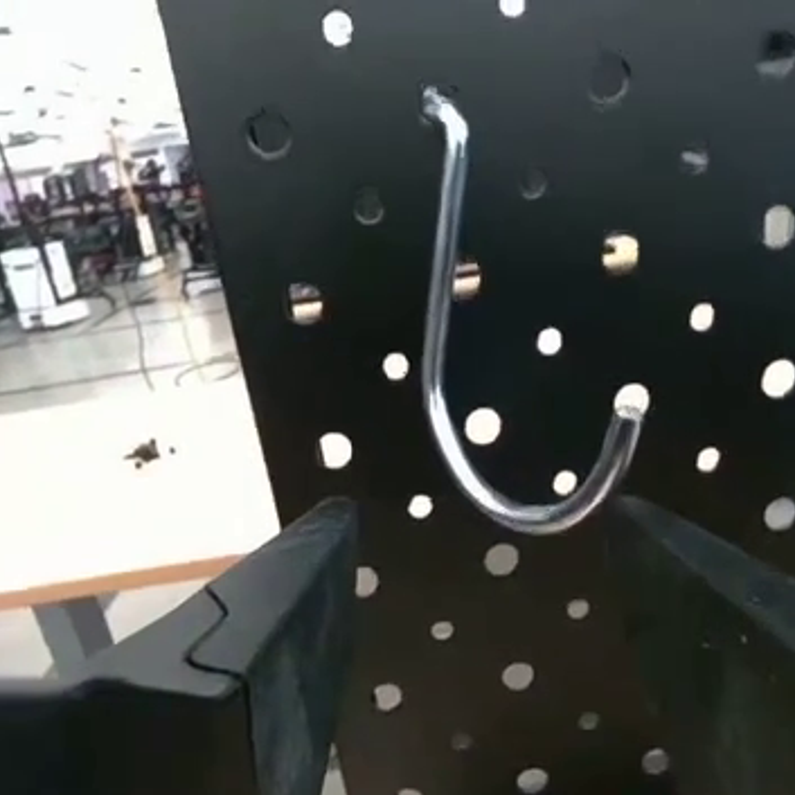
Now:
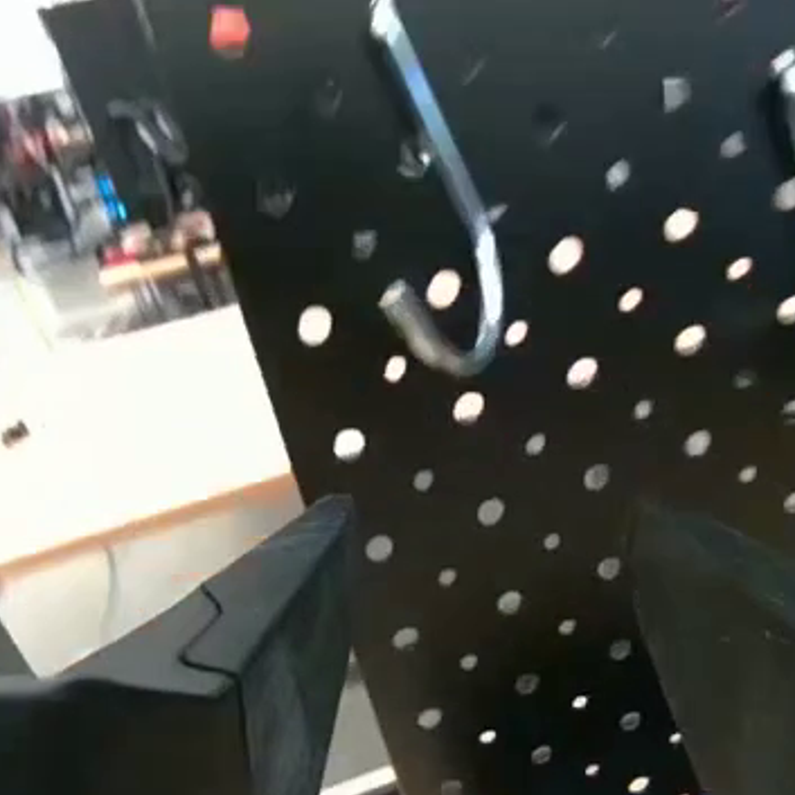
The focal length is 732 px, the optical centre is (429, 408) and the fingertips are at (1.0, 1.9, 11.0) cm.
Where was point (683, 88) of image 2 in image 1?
[789, 224]
